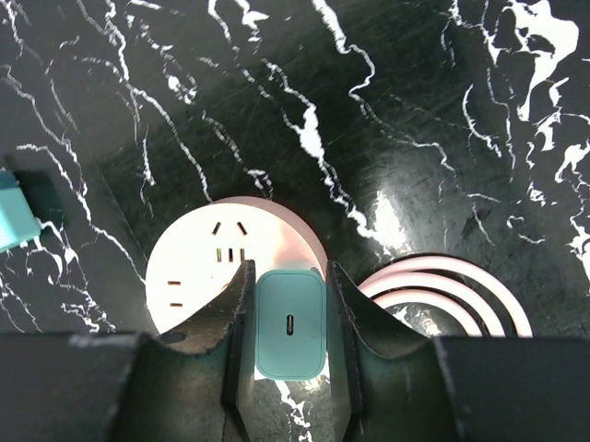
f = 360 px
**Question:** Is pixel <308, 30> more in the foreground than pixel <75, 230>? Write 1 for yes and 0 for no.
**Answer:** 1

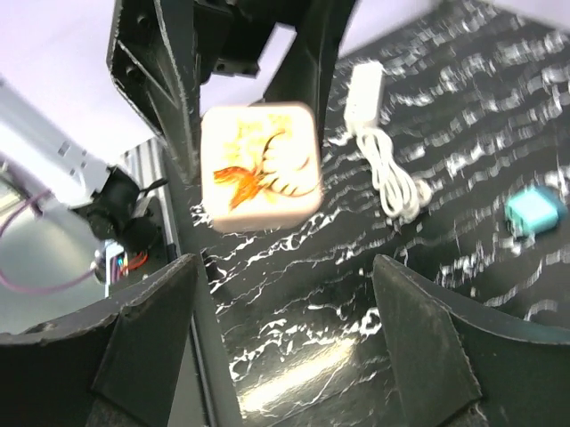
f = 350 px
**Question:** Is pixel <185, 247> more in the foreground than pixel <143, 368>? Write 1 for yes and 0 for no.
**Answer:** 0

